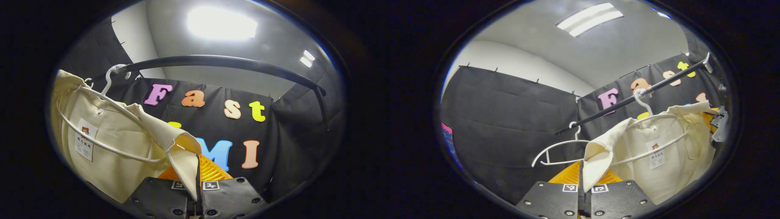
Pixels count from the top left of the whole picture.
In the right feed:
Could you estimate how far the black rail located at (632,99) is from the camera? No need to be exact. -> 0.3 metres
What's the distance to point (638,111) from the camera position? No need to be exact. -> 0.9 metres
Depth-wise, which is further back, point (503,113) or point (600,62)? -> point (600,62)
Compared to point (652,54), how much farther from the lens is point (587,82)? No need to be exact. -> 1.2 metres
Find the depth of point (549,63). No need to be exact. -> 1.8 metres
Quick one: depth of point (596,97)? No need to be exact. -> 1.4 metres
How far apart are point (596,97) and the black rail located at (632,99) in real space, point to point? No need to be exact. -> 1.1 metres
